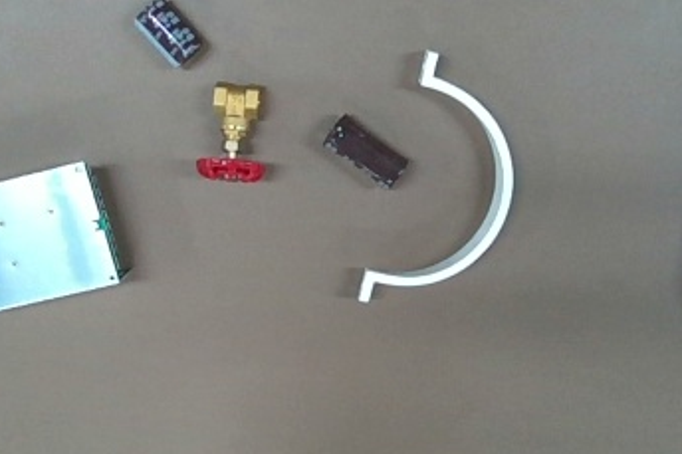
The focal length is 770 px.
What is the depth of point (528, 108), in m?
0.590
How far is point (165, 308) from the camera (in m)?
0.640
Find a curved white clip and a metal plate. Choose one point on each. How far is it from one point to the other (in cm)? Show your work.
Curved white clip: pixel (502, 195), depth ≈ 58.4 cm
Metal plate: pixel (26, 240), depth ≈ 59.5 cm
Difference across the image ≈ 36.7 cm
Depth difference = 59.5 − 58.4 = 1.1 cm
Total distance = √(difference across the image² + depth difference²) = √(36.7² + 1.1²) = 36.7 cm
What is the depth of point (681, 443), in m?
0.641
